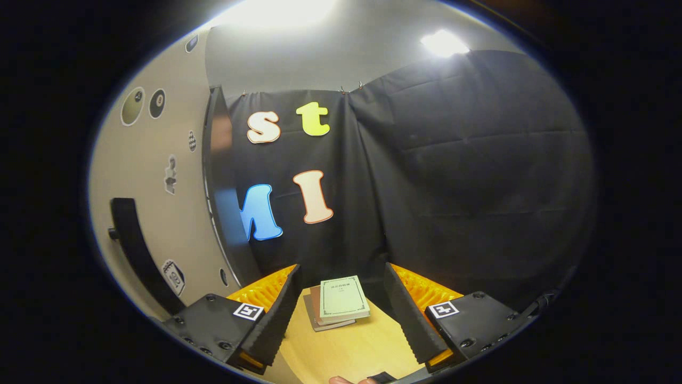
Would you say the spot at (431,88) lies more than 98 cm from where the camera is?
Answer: No.
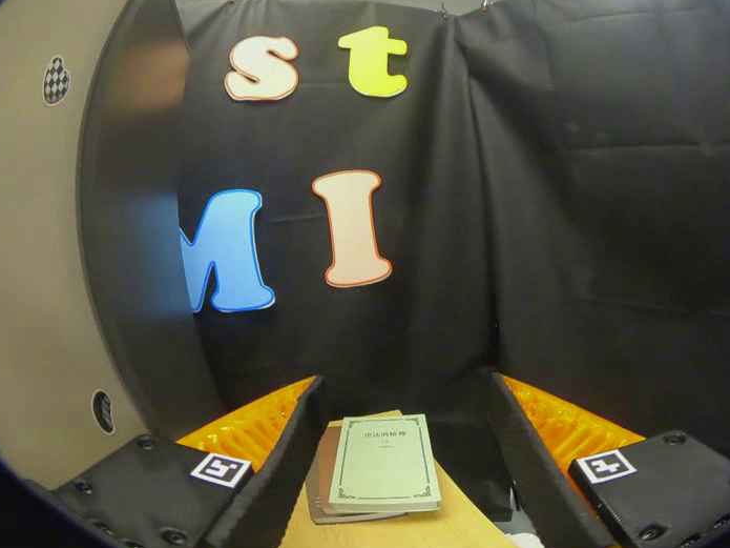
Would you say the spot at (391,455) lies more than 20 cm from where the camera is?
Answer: Yes.
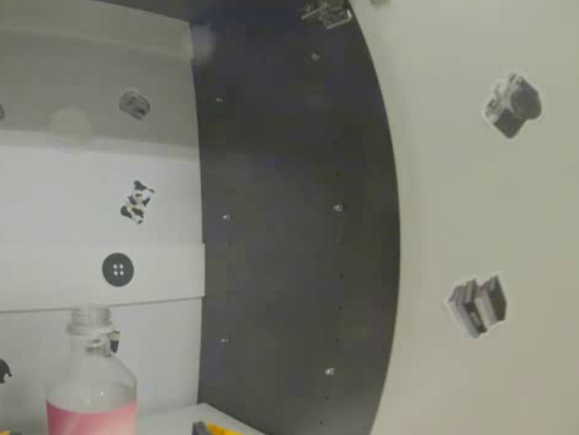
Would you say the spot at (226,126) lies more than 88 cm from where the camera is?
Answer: No.
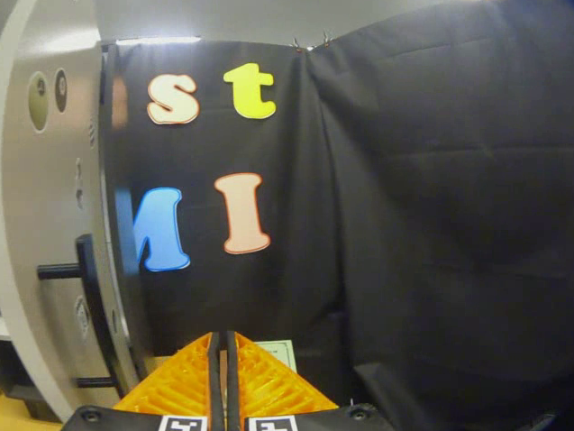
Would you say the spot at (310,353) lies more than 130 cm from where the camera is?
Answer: No.
